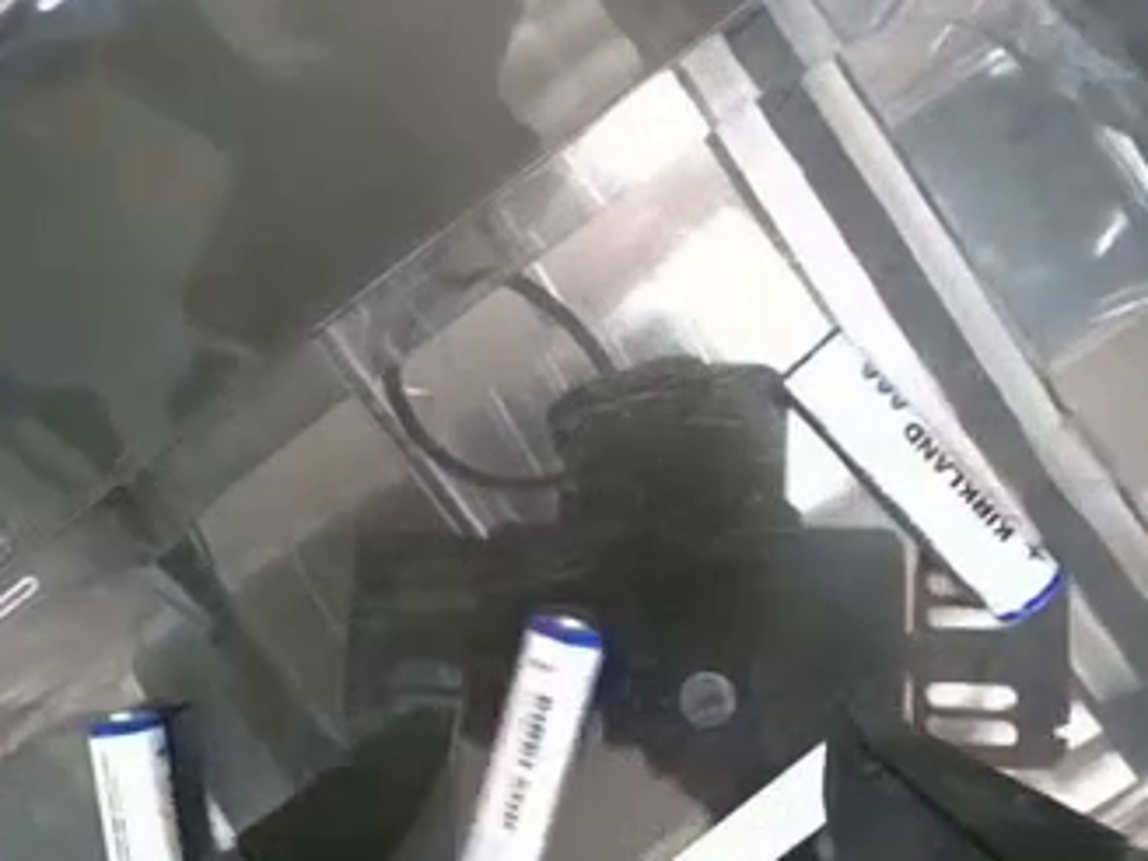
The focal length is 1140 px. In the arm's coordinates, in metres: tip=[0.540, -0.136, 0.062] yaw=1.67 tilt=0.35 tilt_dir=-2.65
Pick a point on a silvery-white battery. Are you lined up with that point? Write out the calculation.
Silvery-white battery: pixel (519, 768)
Spot straight below the gripper: (646, 682)
Gap right in the image ≈ -0.017 m
Gap up in the image ≈ -0.012 m
Image right, in the arm's axes = (cos(yaw), sin(yaw)) = (cos(1.67), sin(1.67)) = (-0.099, 0.995)
Image up, in the arm's axes = (-sin(yaw), cos(yaw)) = (-0.995, -0.099)
Move = gap right × image right + gap up × image up = -0.017 × (-0.099, 0.995) + (-0.012) × (-0.995, -0.099) = (0.014, -0.016) m
Goal = tip + move = (0.540, -0.136) + (0.014, -0.016) = (0.554, -0.152) m
Length of the move = √(0.014² + (-0.016)²) = 0.021 m
Lined up (within 0.02 m)? 0.021 ≥ 0.02, so no
